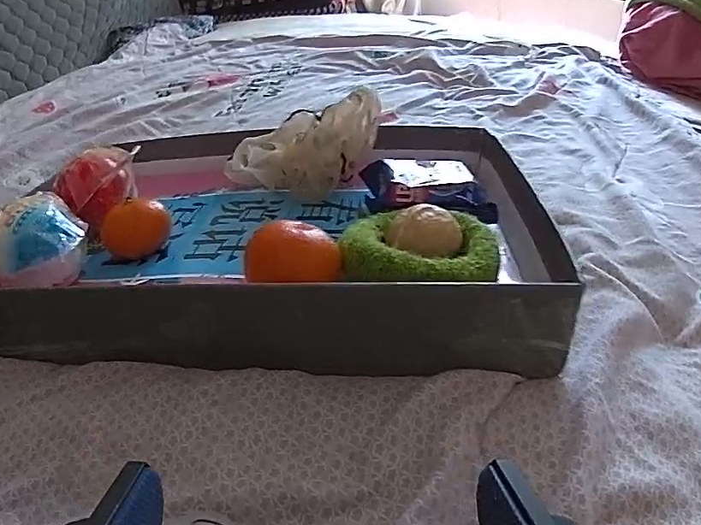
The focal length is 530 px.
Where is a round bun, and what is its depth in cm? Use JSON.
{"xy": [424, 241], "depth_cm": 21.6}
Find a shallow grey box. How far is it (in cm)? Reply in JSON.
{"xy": [244, 322], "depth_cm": 18.3}
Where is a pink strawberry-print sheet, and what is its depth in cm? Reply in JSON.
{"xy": [672, 416], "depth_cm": 15.7}
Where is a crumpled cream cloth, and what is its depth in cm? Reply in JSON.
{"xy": [312, 143], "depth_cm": 29.6}
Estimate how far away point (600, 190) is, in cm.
32.3
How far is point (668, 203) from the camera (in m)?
0.325
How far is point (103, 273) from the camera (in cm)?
26.1
